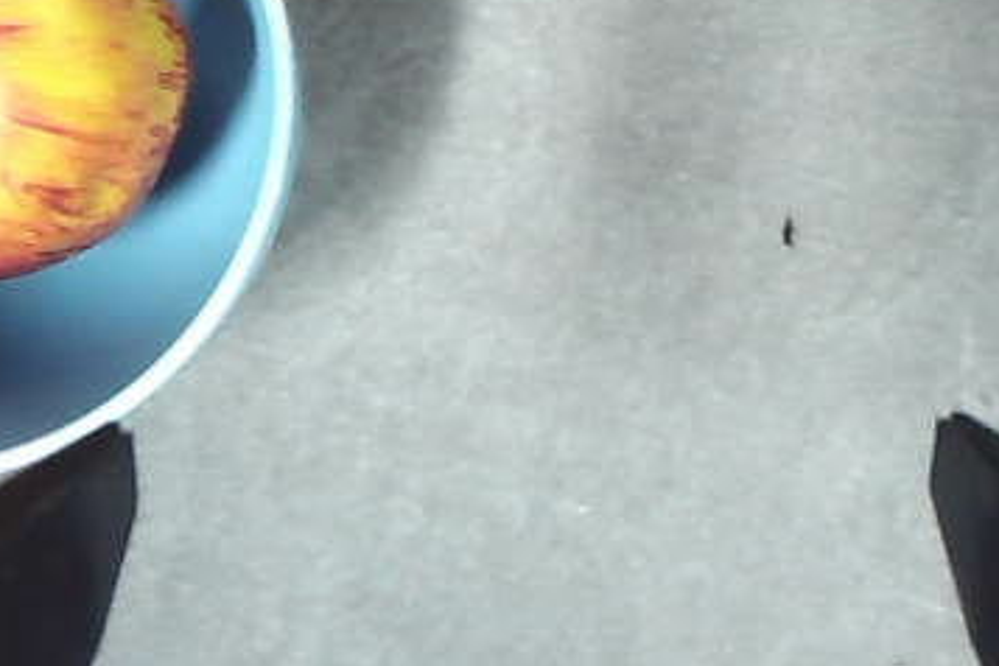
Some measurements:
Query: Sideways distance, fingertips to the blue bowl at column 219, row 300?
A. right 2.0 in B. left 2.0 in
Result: B
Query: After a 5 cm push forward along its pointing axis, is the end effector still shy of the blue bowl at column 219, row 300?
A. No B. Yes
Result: B
